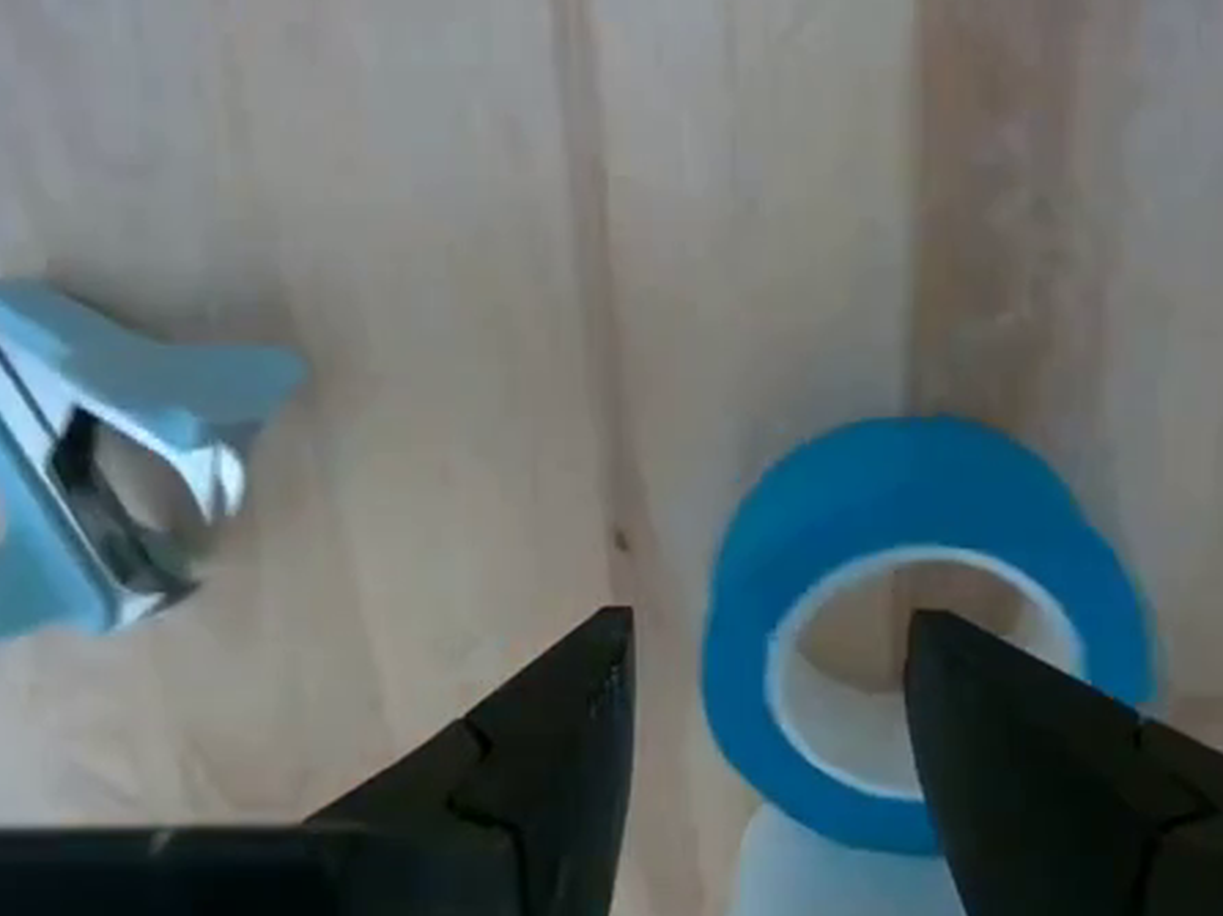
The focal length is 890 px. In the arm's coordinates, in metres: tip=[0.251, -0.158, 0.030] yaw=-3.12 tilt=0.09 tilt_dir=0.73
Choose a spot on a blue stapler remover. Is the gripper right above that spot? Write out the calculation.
Blue stapler remover: pixel (86, 462)
Where the gripper would land: (762, 574)
Offset right in the image ≈ -0.105 m
Offset up in the image ≈ 0.010 m
Image right, in the arm's axes = (cos(yaw), sin(yaw)) = (cos(-3.12), sin(-3.12)) = (-1.000, -0.022)
Image up, in the arm's axes = (-sin(yaw), cos(yaw)) = (0.022, -1.000)
Move = offset right × image right + offset up × image up = -0.105 × (-1.000, -0.022) + 0.010 × (0.022, -1.000) = (0.105, -0.008) m
New position = tip + move = (0.251, -0.158) + (0.105, -0.008) = (0.356, -0.166) m
Distance to move = √(0.105² + (-0.008)²) = 0.105 m
Lined up (within 0.02 m)? 0.105 ≥ 0.02, so no
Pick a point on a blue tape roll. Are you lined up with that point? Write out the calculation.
Blue tape roll: pixel (906, 478)
Where the gripper would land: (762, 574)
Offset right in the image ≈ 0.019 m
Offset up in the image ≈ 0.013 m
Image right, in the arm's axes = (cos(yaw), sin(yaw)) = (cos(-3.12), sin(-3.12)) = (-1.000, -0.022)
Image up, in the arm's axes = (-sin(yaw), cos(yaw)) = (0.022, -1.000)
Move = offset right × image right + offset up × image up = 0.019 × (-1.000, -0.022) + 0.013 × (0.022, -1.000) = (-0.019, -0.013) m
New position = tip + move = (0.251, -0.158) + (-0.019, -0.013) = (0.232, -0.171) m
Distance to move = √((-0.019)² + (-0.013)²) = 0.023 m
Lined up (within 0.02 m)? 0.023 ≥ 0.02, so no
